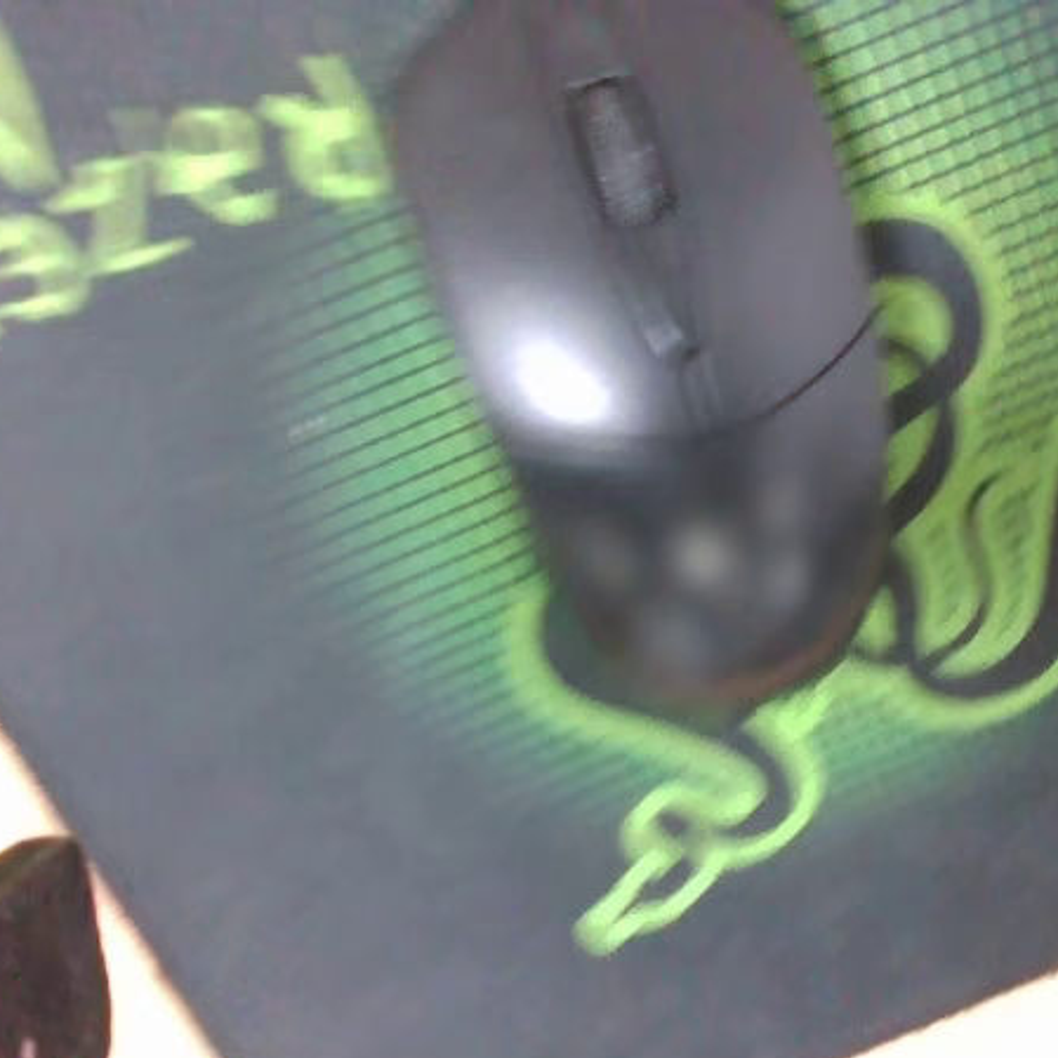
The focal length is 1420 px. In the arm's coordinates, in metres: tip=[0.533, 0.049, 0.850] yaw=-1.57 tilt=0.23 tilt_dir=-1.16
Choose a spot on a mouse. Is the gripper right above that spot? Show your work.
Mouse: pixel (635, 328)
Spot straight below the gripper: (512, 555)
Error right in the picture: about 0.013 m
Error up in the picture: about 0.040 m
Picture right, in the arm's axes = (cos(yaw), sin(yaw)) = (cos(-1.57), sin(-1.57)) = (0.001, -1.000)
Picture up, in the arm's axes = (-sin(yaw), cos(yaw)) = (1.000, 0.001)
Move = error right * picture right + error up * picture up = 0.013 * (0.001, -1.000) + 0.040 * (1.000, 0.001) = (0.040, -0.013) m
Goal = tip + move = (0.533, 0.049) + (0.040, -0.013) = (0.573, 0.036) m
Length of the move = sqrt(0.040^2 + (-0.013)^2) = 0.042 m
Lined up (within 0.02 m)? 0.042 >= 0.02, so no
